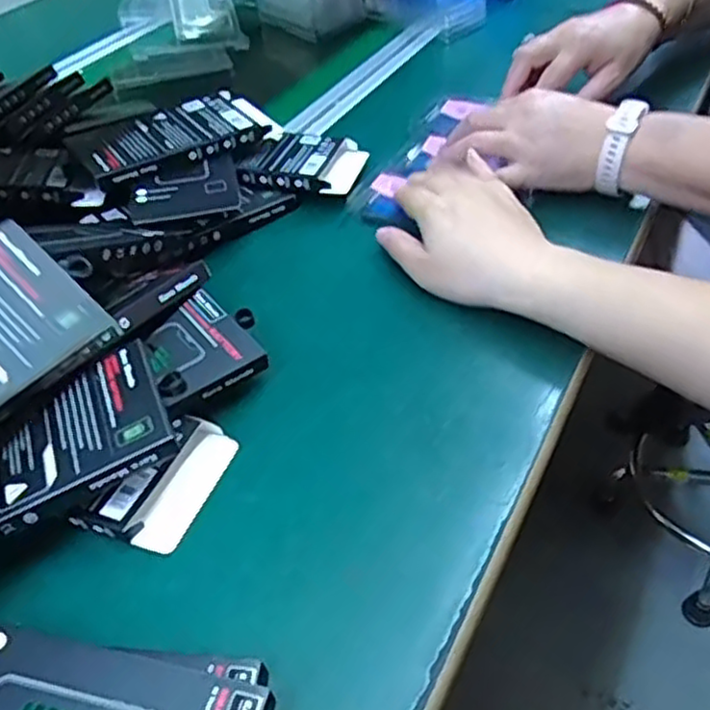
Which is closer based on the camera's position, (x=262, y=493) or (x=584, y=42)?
(x=262, y=493)

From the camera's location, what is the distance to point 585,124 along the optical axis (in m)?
0.537

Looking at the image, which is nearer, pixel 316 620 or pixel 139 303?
pixel 316 620

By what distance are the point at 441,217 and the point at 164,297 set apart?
18.2cm

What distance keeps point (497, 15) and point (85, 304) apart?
65.3 cm

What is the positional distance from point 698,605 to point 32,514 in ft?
3.195

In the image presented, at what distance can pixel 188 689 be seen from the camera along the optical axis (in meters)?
0.277

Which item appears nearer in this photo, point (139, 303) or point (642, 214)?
point (139, 303)

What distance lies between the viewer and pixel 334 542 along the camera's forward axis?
349 millimetres

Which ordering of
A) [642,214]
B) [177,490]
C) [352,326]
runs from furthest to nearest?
[642,214]
[352,326]
[177,490]

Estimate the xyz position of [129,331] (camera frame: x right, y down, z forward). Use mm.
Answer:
(-126, -13, 405)

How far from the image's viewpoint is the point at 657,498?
3.611 feet

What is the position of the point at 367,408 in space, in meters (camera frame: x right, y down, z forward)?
(0.007, 0.031, 0.415)

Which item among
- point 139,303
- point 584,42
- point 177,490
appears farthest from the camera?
point 584,42

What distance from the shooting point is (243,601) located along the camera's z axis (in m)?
0.329

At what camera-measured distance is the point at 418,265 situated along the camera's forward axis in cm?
47.4

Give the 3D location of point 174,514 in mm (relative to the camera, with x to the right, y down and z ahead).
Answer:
(-91, 80, 364)

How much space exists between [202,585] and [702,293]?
11.80 inches

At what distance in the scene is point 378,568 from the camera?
0.338 m

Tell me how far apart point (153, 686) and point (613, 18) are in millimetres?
619

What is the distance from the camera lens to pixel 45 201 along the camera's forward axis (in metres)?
0.518

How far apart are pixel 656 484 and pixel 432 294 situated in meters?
0.782

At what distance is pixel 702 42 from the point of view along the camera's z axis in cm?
63.7
